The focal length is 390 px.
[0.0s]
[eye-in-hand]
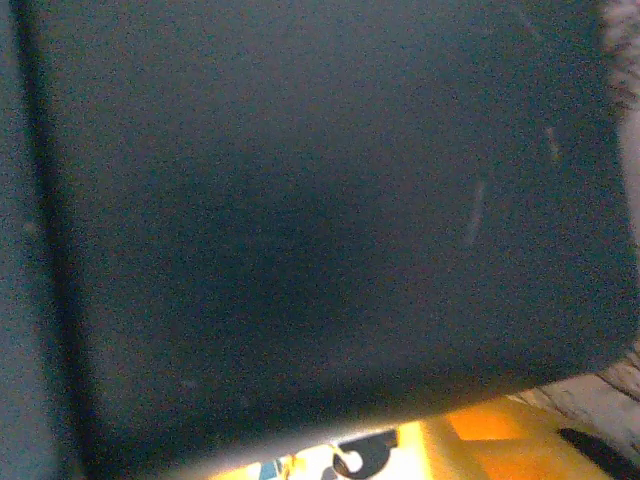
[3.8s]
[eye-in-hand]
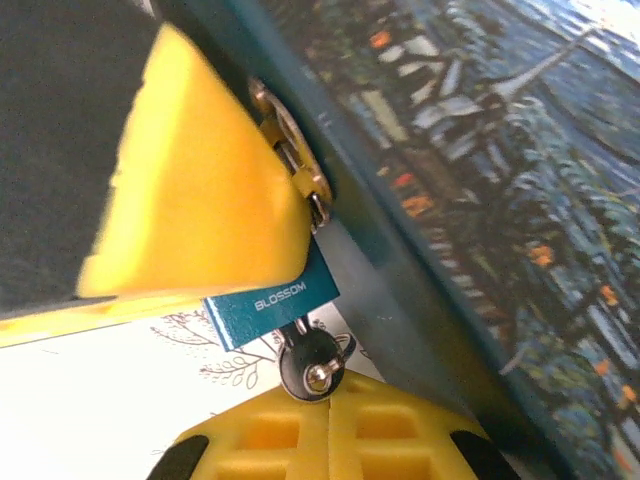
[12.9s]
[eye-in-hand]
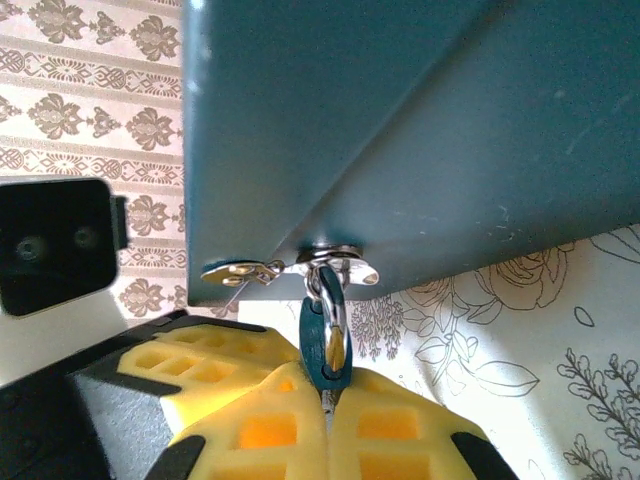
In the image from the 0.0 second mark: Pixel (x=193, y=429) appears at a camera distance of 6.0 cm.
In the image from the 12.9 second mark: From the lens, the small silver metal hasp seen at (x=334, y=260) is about 9.0 cm away.
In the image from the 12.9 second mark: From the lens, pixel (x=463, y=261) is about 9.8 cm away.
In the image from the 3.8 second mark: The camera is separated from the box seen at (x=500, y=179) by 5.1 cm.
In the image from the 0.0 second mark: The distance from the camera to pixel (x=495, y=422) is 7.1 cm.
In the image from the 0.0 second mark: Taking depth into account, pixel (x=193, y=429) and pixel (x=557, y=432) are 5.8 cm apart.
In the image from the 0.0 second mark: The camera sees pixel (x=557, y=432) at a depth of 6.2 cm.
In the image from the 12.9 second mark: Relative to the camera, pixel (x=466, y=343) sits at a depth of 10.8 cm.
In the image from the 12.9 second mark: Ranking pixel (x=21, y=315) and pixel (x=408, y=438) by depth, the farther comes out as pixel (x=21, y=315).
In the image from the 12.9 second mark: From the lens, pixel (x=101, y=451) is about 11.0 cm away.
